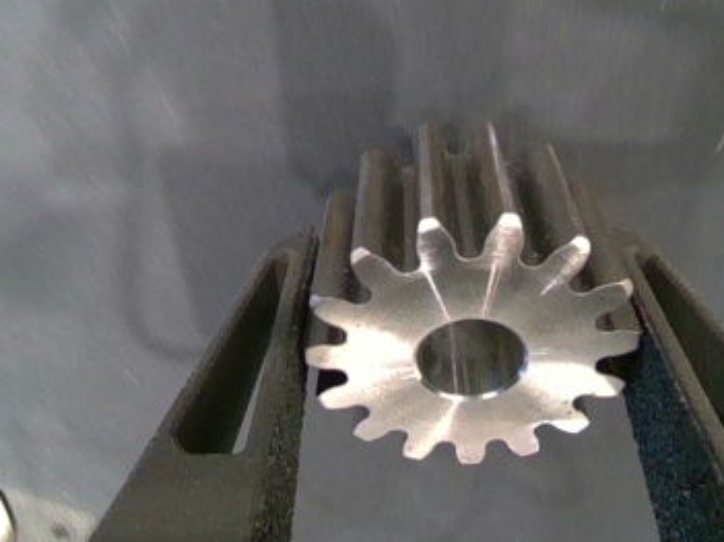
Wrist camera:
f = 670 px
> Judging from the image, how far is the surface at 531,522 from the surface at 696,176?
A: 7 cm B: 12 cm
B
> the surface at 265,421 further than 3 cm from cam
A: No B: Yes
B
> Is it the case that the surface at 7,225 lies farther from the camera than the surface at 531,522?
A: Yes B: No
B
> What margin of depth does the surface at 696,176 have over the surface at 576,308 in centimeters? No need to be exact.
4 cm.
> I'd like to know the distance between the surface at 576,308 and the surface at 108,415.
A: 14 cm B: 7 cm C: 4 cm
A
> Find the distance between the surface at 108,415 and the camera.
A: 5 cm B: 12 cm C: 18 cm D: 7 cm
C
